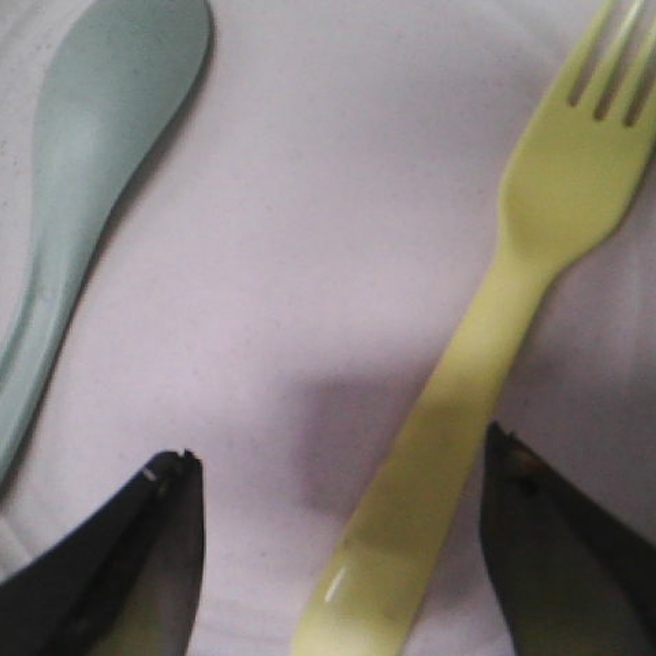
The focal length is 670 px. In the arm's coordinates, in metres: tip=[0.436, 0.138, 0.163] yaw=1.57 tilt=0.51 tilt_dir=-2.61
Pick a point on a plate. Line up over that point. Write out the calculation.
Plate: pixel (291, 265)
Where the gripper would land: (381, 468)
Gap right in the image ≈ -0.020 m
Gap up in the image ≈ 0.047 m
Image right, in the arm's axes = (cos(yaw), sin(yaw)) = (cos(1.57), sin(1.57)) = (0.001, 1.000)
Image up, in the arm's axes = (-sin(yaw), cos(yaw)) = (-1.000, 0.001)
Move = gap right · image right + gap up · image up = -0.020 · (0.001, 1.000) + 0.047 · (-1.000, 0.001) = (-0.047, -0.020) m
Target = tip + move = (0.436, 0.138) + (-0.047, -0.020) = (0.389, 0.118) m
Length of the move = √((-0.047)² + (-0.020)²) = 0.051 m
Lined up before the move (within 0.02 m)? 0.051 ≥ 0.02, so no
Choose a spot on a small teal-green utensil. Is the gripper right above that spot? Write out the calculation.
Small teal-green utensil: pixel (127, 64)
Where the gripper would land: (381, 468)
Gap right in the image ≈ -0.052 m
Gap up in the image ≈ 0.092 m
Image right, in the arm's axes = (cos(yaw), sin(yaw)) = (cos(1.57), sin(1.57)) = (0.001, 1.000)
Image up, in the arm's axes = (-sin(yaw), cos(yaw)) = (-1.000, 0.001)
Move = gap right · image right + gap up · image up = -0.052 · (0.001, 1.000) + 0.092 · (-1.000, 0.001) = (-0.092, -0.052) m
Target = tip + move = (0.436, 0.138) + (-0.092, -0.052) = (0.344, 0.086) m
Length of the move = √((-0.092)² + (-0.052)²) = 0.106 m
Lined up (within 0.02 m)? 0.106 ≥ 0.02, so no
